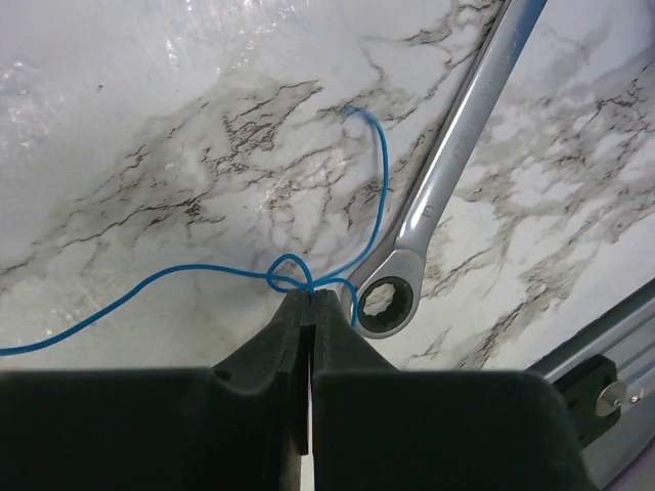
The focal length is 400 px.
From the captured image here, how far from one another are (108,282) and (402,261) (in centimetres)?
11.9

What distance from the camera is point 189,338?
167 mm

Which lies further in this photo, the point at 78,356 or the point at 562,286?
the point at 562,286

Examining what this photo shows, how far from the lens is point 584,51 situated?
0.191m

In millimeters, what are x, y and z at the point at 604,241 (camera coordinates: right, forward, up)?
(167, 242, 3)

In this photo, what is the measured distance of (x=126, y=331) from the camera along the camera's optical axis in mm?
156

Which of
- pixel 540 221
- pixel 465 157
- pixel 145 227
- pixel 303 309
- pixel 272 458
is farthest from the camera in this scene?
pixel 540 221

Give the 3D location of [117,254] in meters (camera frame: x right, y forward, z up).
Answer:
(-0.078, 0.146, -0.002)

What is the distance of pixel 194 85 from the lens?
0.451 ft

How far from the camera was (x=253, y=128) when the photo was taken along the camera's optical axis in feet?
0.488

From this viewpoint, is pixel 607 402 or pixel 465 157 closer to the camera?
pixel 465 157

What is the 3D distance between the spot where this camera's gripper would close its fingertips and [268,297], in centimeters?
3.2

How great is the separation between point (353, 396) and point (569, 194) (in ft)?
0.755

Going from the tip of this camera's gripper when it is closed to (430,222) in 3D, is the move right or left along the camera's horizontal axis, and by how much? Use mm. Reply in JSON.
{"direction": "right", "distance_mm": 51}

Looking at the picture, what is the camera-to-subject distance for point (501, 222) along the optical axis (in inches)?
8.15

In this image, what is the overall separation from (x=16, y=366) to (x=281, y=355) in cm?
12.3

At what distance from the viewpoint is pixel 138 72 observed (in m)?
0.130

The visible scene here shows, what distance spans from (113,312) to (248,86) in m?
0.099

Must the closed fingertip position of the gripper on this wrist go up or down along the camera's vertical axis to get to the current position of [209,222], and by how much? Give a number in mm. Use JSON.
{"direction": "up", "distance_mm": 29}

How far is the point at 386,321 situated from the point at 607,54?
0.171m

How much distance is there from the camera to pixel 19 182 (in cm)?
12.8

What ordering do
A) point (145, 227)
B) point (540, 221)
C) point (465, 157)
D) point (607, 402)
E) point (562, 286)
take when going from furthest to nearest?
point (607, 402)
point (562, 286)
point (540, 221)
point (465, 157)
point (145, 227)

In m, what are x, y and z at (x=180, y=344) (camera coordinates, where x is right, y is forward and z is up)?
(-0.062, 0.166, -0.040)

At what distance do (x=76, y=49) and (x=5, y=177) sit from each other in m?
0.046

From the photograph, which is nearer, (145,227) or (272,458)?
(272,458)

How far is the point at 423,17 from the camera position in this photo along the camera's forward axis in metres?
0.158

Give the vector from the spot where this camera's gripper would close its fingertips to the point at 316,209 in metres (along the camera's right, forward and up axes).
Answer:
(0.000, 0.019, 0.036)
